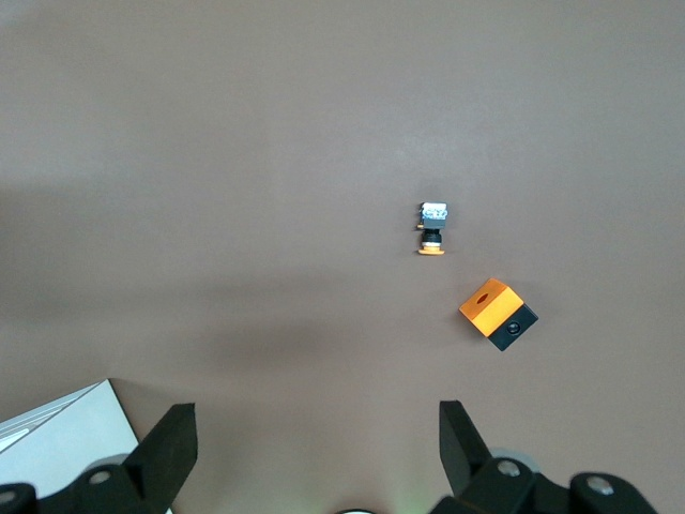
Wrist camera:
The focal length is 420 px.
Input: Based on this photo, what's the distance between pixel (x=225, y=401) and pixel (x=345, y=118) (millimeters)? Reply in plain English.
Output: In the real scene, pixel (x=225, y=401) and pixel (x=345, y=118) are separated by 494 mm, point to point.
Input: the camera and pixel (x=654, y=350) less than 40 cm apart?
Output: No.
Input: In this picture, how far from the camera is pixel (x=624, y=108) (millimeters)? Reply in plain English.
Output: Pixel (x=624, y=108) sits 606 mm from the camera.
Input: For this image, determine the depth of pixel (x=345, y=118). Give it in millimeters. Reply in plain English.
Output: Pixel (x=345, y=118) appears at a camera distance of 619 mm.
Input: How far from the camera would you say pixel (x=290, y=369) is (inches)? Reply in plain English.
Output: From where the picture was taken, pixel (x=290, y=369) is about 26.6 in away.
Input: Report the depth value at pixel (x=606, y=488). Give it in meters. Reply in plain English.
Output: Pixel (x=606, y=488) appears at a camera distance of 0.093 m.
